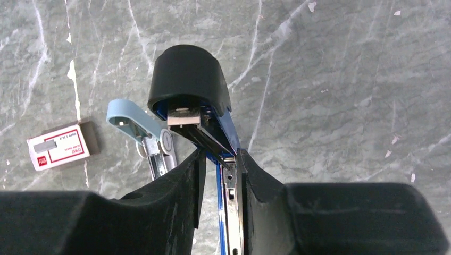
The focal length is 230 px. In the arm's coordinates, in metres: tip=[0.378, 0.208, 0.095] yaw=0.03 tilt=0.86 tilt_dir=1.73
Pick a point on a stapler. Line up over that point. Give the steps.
Stapler: at (128, 119)
Going straight down, the gripper lands at: (236, 143)
Error right in the image ≈ -0.077 m
Error up in the image ≈ 0.023 m
Image right, in the arm's axes = (cos(yaw), sin(yaw)) = (cos(0.03), sin(0.03)) = (1.000, 0.030)
Image up, in the arm's axes = (-sin(yaw), cos(yaw)) = (-0.030, 1.000)
Move = error right × image right + error up × image up = -0.077 × (1.000, 0.030) + 0.023 × (-0.030, 1.000) = (-0.078, 0.021) m
Target = tip + move = (0.378, 0.208) + (-0.078, 0.021) = (0.300, 0.229) m
Distance to move = √((-0.078)² + 0.021²) = 0.081 m
Lined up before the move (within 0.02 m)? 0.081 ≥ 0.02, so no
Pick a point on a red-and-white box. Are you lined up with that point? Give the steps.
Red-and-white box: at (58, 147)
Going straight down, the gripper lands at: (236, 143)
Error right in the image ≈ -0.189 m
Error up in the image ≈ -0.006 m
Image right, in the arm's axes = (cos(yaw), sin(yaw)) = (cos(0.03), sin(0.03)) = (1.000, 0.030)
Image up, in the arm's axes = (-sin(yaw), cos(yaw)) = (-0.030, 1.000)
Move = error right × image right + error up × image up = -0.189 × (1.000, 0.030) + (-0.006) × (-0.030, 1.000) = (-0.189, -0.012) m
Target = tip + move = (0.378, 0.208) + (-0.189, -0.012) = (0.189, 0.196) m
Distance to move = √((-0.189)² + (-0.012)²) = 0.189 m
Lined up (within 0.02 m)? 0.189 ≥ 0.02, so no
